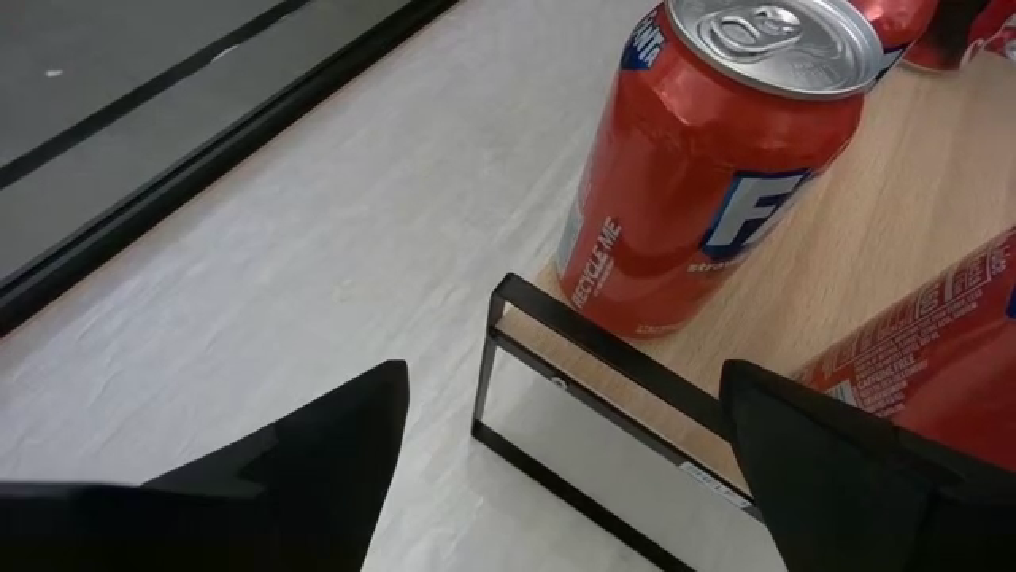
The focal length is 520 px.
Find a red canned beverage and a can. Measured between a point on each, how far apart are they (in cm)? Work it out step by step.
Red canned beverage: at (923, 367), depth ≈ 13.3 cm
Can: at (732, 113), depth ≈ 11.8 cm
Gap across the image ≈ 8.3 cm
Depth gap = 13.3 - 11.8 = 1.5 cm
Total distance = √(gap across the image² + depth gap²) = √(8.3² + 1.5²) = 8.4 cm
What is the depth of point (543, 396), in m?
0.35
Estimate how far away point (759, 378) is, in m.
0.09
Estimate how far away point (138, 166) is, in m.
0.44
